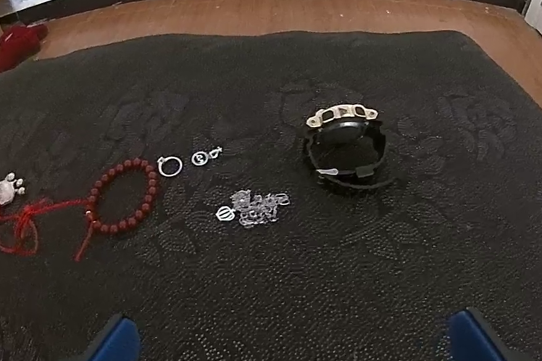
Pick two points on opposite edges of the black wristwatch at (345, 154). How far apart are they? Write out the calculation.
Real span ≈ 6.4 cm
Endpoints: (338, 105), (351, 190)
Span in the image = sqrt((351 - 338)^2 + (190 - 105)^2) = 86 px
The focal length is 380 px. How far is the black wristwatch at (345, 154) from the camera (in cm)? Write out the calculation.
Depth = focal length * real span / span in the image = 380 * 6.4 / 86 = 28.3 cm
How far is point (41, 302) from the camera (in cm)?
22.9
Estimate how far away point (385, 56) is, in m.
0.385
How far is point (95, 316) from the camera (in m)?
0.227
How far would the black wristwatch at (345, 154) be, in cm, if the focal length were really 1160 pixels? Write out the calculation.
Depth = focal length * real span / span in the image = 1160 * 6.4 / 86 = 86.3 cm
